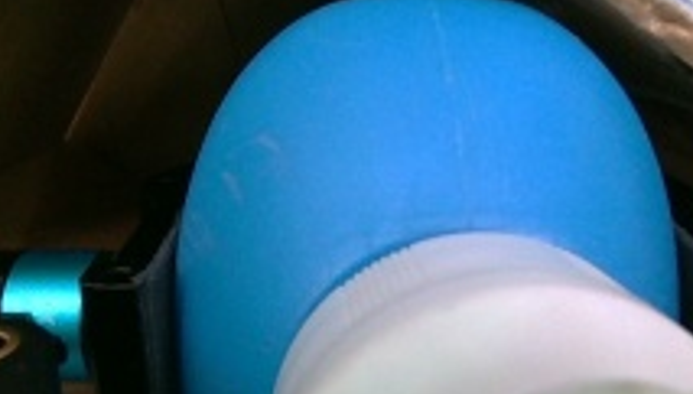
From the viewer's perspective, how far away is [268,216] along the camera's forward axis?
8.1 centimetres

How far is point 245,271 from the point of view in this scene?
8.2cm

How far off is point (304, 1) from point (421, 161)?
0.15 m

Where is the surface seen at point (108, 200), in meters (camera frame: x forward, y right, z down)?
(0.209, -0.070, 0.001)

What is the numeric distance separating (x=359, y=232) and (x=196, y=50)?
163mm

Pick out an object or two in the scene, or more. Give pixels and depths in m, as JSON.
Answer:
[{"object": "blue bottle", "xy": [421, 200], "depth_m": 0.077}]

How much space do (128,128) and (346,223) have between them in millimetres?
168

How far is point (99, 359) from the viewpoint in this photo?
8.2cm

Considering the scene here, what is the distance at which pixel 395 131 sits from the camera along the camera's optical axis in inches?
3.18

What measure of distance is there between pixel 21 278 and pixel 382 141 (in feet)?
0.15

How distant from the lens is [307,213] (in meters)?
0.08

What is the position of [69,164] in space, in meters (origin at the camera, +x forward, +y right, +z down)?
(0.212, -0.083, -0.010)

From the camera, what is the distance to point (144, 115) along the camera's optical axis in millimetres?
227

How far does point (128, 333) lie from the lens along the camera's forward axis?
81 millimetres

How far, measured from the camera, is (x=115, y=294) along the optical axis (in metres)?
0.08
